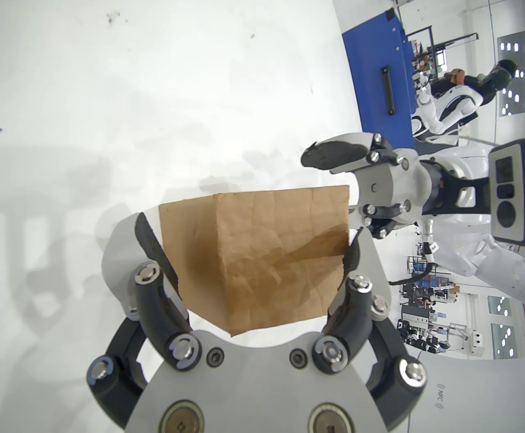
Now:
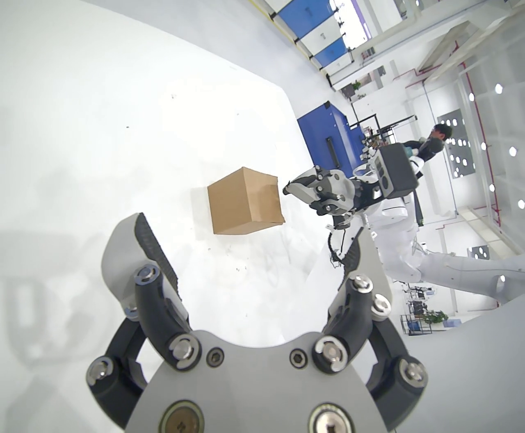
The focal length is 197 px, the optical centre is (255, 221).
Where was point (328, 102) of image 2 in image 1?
[391, 11]
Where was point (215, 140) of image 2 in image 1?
[211, 101]
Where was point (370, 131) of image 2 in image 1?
[418, 47]
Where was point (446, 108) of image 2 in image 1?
[510, 27]
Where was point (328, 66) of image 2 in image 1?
out of view
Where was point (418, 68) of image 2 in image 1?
out of view
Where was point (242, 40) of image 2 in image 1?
out of view
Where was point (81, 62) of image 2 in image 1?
out of view
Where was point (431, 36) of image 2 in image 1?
out of view
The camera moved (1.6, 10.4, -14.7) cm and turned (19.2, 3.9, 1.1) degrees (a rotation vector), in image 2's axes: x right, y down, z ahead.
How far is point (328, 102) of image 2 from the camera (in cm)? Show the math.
In image 1: (391, 11)
Lens distortion: too large to triangulate
Depth by eye ≈ 79.0 cm
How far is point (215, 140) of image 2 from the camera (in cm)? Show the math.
In image 1: (211, 101)
Lens distortion: small
Without the rotation = (211, 101) rotated by (-19.2, -3.9, -1.1) degrees = (202, 178)
Disparity in y = 178 - 140 = 38 px
Pixels from centre = 178 - 221 = -43 px
Depth = (focal length · move down - pixels from centre · move ahead) / disparity = (197 · 10.4 - (-43) · (-14.7)) / 38 = (2048.8 - 632.1) / 38 = 1416.7 / 38 = 37.3 cm
